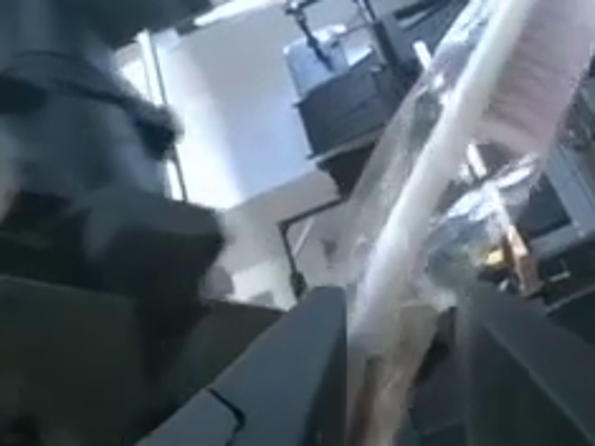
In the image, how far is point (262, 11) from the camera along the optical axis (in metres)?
5.252

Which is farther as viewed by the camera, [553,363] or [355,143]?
[355,143]

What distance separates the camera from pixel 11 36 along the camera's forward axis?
0.684 ft

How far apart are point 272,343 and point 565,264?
3.961 meters

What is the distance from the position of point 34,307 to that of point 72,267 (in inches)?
1.08

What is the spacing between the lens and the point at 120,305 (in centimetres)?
13.9

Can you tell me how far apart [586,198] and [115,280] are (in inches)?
137.56

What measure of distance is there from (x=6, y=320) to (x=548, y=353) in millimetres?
84

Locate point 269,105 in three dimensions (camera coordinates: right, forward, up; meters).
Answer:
(-0.169, 5.049, 0.733)

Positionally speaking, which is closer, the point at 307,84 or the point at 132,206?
the point at 132,206

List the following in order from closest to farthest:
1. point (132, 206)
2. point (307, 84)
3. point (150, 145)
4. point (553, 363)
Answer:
point (553, 363) → point (132, 206) → point (150, 145) → point (307, 84)

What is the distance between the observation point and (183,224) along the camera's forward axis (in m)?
0.167

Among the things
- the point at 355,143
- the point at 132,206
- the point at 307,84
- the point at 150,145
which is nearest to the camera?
the point at 132,206

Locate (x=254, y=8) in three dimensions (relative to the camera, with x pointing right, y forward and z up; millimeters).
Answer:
(-278, 5280, 1398)

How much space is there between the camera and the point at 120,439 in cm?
13.0

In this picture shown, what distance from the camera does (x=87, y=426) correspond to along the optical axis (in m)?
0.128

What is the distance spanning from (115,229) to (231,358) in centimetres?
3.3

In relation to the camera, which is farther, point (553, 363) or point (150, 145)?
point (150, 145)

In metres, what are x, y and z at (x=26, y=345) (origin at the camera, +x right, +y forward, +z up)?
(-0.041, 0.129, -0.019)

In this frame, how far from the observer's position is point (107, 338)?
0.444 ft

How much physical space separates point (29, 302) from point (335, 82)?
15.050ft

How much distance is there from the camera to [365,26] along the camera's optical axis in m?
4.781

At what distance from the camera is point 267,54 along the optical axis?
5.138 metres
